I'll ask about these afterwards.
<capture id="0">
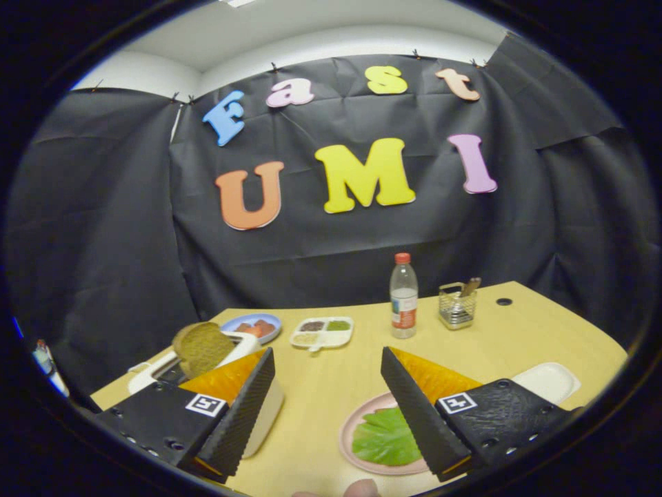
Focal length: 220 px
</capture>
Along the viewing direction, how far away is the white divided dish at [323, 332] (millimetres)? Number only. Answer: 554
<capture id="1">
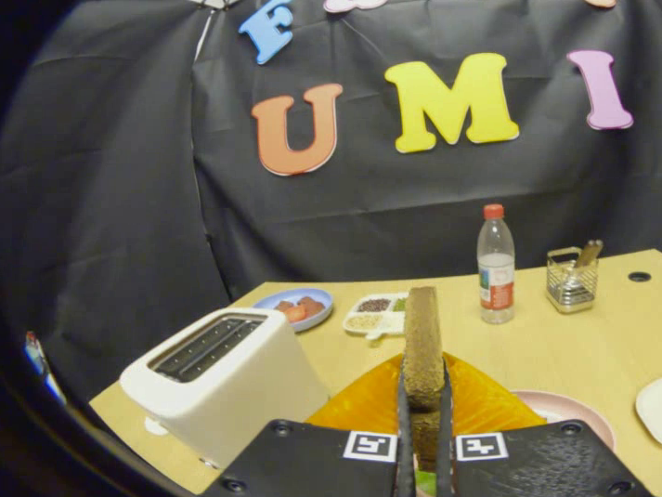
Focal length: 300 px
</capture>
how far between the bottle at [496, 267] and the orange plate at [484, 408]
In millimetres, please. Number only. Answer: 395
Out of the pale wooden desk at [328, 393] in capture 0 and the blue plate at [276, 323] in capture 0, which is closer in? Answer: pale wooden desk
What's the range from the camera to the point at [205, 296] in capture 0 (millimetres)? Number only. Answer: 897
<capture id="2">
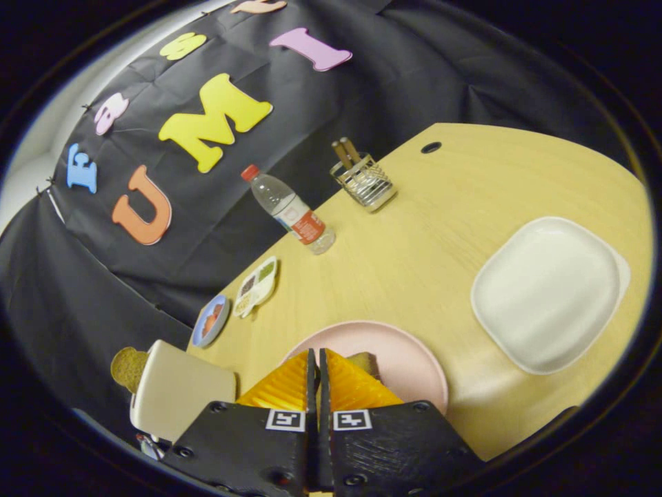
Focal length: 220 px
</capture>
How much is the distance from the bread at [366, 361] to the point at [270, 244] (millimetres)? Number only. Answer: 718
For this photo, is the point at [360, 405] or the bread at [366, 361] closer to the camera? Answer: point at [360, 405]
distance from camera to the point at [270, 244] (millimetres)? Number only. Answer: 832
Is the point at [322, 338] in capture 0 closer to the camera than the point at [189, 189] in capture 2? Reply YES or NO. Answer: YES
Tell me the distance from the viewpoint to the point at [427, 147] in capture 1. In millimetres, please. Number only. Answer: 765
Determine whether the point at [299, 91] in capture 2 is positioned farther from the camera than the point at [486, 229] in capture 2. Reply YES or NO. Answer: YES
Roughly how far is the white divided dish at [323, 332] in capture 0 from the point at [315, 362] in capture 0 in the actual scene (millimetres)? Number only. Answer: 123
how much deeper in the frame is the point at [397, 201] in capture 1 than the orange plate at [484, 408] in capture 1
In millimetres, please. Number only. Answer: 752
